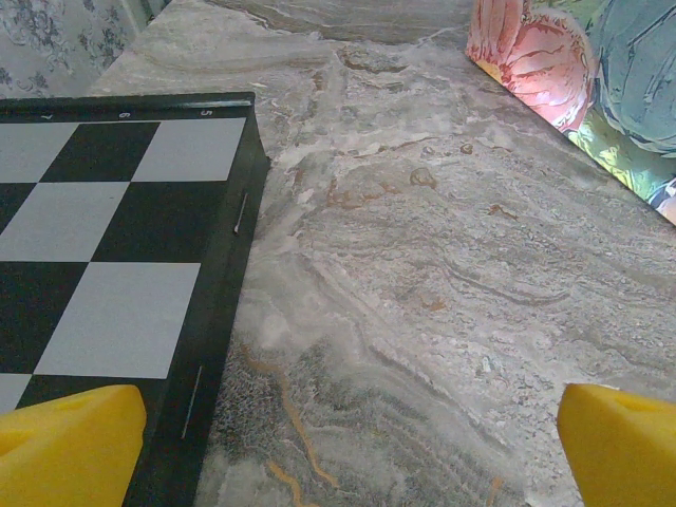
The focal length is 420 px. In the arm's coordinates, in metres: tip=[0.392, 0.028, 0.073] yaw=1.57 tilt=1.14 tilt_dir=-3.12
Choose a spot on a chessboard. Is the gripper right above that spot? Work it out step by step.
Chessboard: at (106, 232)
Spot straight below the gripper: (355, 468)
Error right in the image ~ -0.089 m
Error up in the image ~ 0.069 m
Image right, in the arm's axes = (cos(yaw), sin(yaw)) = (cos(1.57), sin(1.57)) = (0.001, 1.000)
Image up, in the arm's axes = (-sin(yaw), cos(yaw)) = (-1.000, 0.001)
Move = error right * image right + error up * image up = -0.089 * (0.001, 1.000) + 0.069 * (-1.000, 0.001) = (-0.069, -0.089) m
New position = tip + move = (0.392, 0.028) + (-0.069, -0.089) = (0.323, -0.061) m
Length of the move = sqrt((-0.069)**2 + (-0.089)**2) = 0.113 m
Lined up (within 0.02 m)? 0.113 >= 0.02, so no
